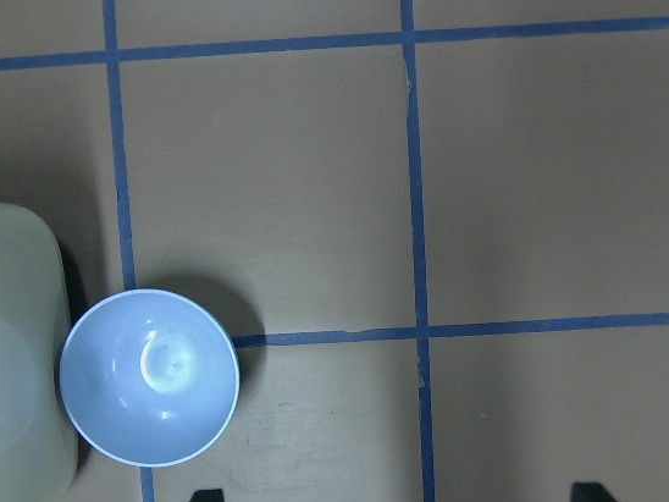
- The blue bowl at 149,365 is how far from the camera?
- 18.6 inches
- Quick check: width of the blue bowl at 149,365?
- 5.2 inches
